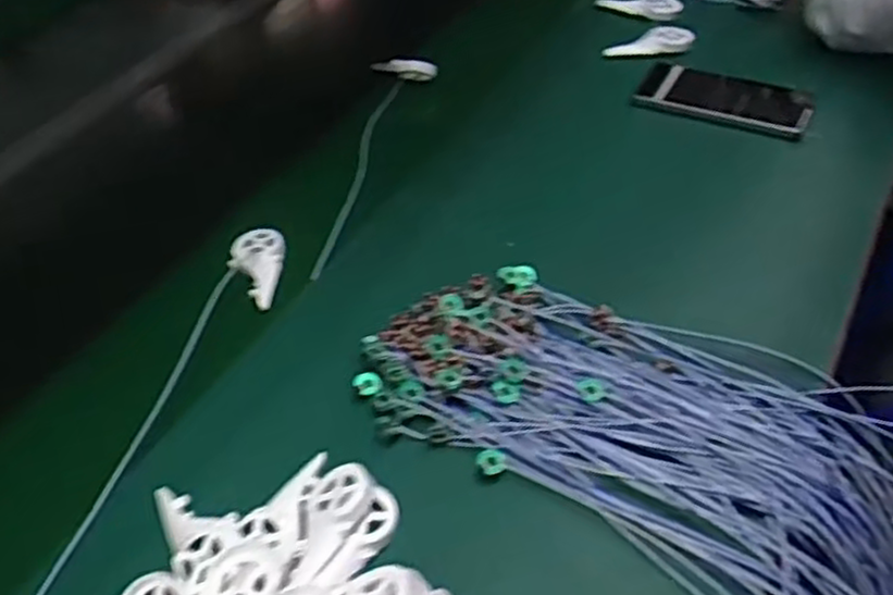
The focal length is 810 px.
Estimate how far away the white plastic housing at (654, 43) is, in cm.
91.8
